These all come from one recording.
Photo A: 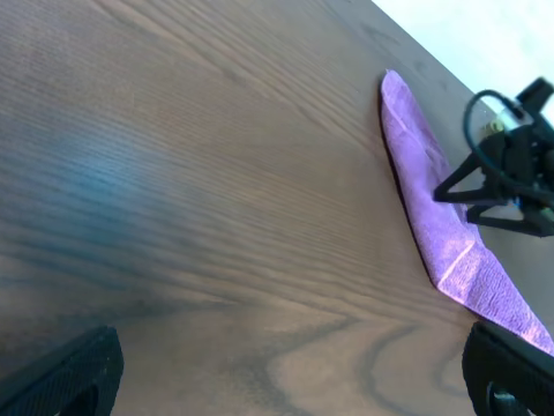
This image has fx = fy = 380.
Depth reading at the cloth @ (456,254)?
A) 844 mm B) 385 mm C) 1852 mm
B) 385 mm
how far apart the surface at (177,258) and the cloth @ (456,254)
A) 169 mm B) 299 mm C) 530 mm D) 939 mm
B) 299 mm
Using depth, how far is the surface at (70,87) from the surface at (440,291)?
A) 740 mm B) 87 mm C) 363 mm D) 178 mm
C) 363 mm
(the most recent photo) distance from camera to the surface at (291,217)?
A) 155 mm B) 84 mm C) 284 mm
C) 284 mm
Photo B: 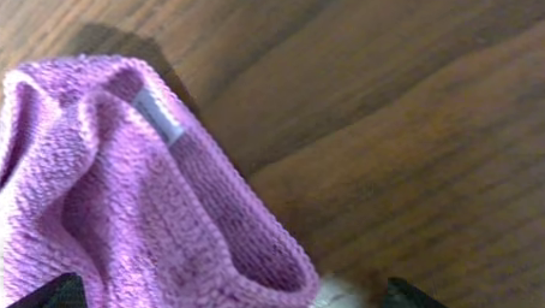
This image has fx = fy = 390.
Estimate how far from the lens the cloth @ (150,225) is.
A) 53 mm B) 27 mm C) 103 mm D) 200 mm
C) 103 mm
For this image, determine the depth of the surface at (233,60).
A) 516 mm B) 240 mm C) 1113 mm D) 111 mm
D) 111 mm
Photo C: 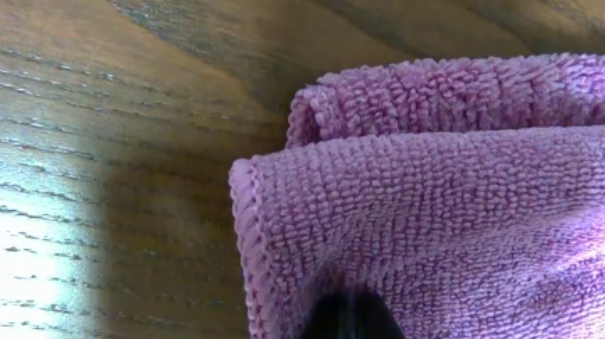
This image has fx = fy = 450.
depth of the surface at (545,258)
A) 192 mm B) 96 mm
B) 96 mm
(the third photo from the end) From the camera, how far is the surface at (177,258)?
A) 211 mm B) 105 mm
A) 211 mm
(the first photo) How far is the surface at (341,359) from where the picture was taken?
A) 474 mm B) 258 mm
B) 258 mm
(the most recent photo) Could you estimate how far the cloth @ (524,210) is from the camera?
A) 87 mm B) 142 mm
A) 87 mm
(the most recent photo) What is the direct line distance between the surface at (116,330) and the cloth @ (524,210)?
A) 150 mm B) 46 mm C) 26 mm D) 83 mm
D) 83 mm
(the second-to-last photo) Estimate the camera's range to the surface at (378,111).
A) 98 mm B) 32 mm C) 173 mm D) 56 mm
A) 98 mm
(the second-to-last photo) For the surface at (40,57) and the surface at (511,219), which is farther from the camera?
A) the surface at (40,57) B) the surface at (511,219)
A) the surface at (40,57)
